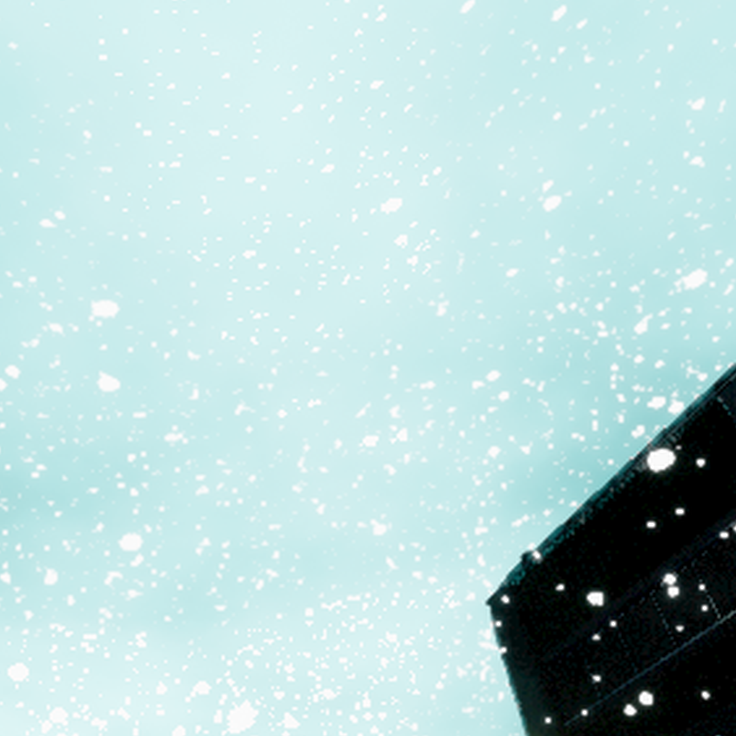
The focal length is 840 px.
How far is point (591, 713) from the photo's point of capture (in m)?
19.0

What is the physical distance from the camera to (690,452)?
19.2 meters

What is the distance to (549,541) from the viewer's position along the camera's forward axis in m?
23.0

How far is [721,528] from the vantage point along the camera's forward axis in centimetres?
1788

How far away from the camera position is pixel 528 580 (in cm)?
2214

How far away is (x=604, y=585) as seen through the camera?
19927 mm
